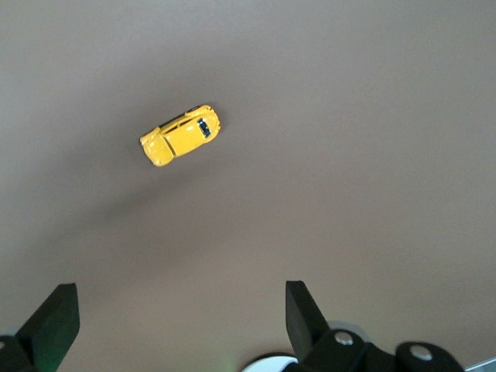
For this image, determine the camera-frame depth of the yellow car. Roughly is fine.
approximately 0.44 m
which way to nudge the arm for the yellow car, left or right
left
